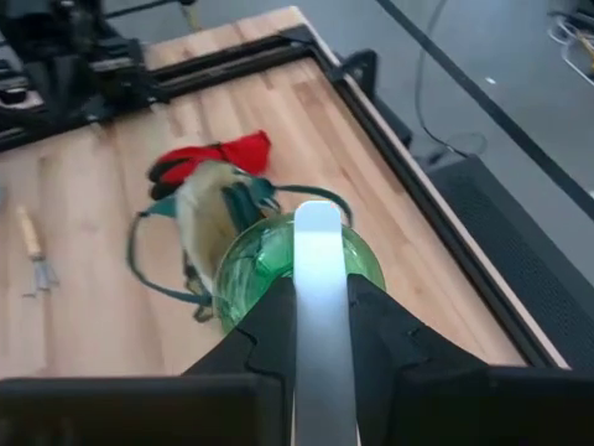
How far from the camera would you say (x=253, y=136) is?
1.971ft

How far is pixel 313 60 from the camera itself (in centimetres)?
77.6

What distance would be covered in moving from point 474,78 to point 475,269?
5.952 ft

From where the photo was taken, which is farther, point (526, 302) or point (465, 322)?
point (526, 302)

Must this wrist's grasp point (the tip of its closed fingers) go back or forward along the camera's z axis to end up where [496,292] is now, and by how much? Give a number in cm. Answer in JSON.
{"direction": "forward", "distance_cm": 38.8}

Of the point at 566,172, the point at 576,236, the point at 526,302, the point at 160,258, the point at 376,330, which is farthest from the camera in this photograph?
the point at 566,172

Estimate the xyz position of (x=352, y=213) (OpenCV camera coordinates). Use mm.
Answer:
(78, -13, 579)

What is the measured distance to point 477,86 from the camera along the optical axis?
1.99 meters

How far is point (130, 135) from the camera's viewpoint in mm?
685

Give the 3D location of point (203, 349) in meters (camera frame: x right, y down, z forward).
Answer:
(-0.114, 0.154, 0.480)

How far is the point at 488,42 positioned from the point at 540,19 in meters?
0.37

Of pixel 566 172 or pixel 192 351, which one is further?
pixel 566 172

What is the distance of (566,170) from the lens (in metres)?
1.69

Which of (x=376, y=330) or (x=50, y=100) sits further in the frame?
(x=50, y=100)

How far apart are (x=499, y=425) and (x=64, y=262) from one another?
622 millimetres

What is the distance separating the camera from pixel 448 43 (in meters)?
2.18

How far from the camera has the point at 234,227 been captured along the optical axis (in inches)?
17.26

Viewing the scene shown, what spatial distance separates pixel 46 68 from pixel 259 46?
0.42m

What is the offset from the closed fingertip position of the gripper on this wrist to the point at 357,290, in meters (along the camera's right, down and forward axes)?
(0.008, -0.003, -0.015)

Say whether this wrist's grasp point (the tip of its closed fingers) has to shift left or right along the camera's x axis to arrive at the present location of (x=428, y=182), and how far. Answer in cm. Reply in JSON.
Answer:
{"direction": "right", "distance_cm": 18.8}

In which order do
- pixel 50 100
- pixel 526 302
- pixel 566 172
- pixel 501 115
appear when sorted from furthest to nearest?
pixel 501 115
pixel 566 172
pixel 526 302
pixel 50 100

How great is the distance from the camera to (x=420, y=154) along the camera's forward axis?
69.52 inches

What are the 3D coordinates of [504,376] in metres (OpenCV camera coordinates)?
(0.021, 0.015, 0.041)

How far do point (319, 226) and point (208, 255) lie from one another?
31.5 cm

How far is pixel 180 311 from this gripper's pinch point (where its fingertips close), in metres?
0.44

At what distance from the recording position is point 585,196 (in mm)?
1616

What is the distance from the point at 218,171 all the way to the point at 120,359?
26.0 centimetres
